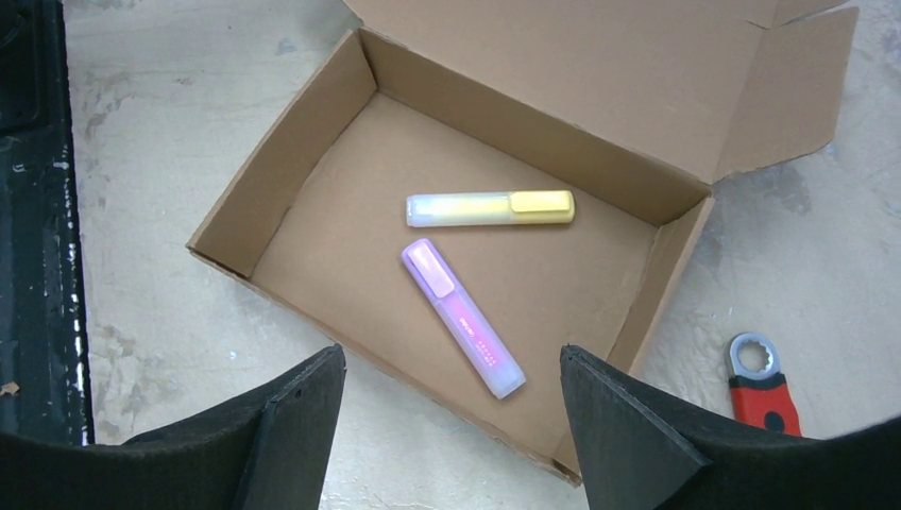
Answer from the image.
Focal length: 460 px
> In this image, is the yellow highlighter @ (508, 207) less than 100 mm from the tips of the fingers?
No
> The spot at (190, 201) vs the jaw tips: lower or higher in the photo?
Higher
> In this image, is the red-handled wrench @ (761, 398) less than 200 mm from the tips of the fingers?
No
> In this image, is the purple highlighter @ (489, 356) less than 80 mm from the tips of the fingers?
No
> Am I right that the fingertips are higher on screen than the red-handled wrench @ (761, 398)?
Yes
